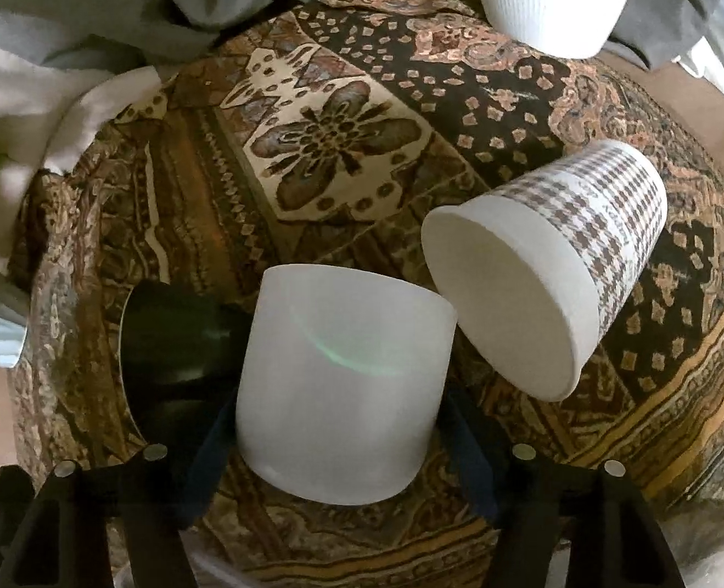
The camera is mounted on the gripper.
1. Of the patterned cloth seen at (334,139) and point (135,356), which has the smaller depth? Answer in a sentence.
Between the patterned cloth seen at (334,139) and point (135,356), the one more in the foreground is point (135,356).
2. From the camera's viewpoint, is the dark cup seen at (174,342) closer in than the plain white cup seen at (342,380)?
No.
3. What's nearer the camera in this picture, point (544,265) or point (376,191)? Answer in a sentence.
Of point (376,191) and point (544,265), the one nearer the lens is point (544,265).
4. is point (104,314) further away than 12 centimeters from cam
Yes.
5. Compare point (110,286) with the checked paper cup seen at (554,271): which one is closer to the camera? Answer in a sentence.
Of point (110,286) and the checked paper cup seen at (554,271), the shallower in depth is the checked paper cup seen at (554,271).
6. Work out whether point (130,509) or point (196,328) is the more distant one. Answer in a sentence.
Between point (130,509) and point (196,328), the object deeper in the scene is point (196,328).
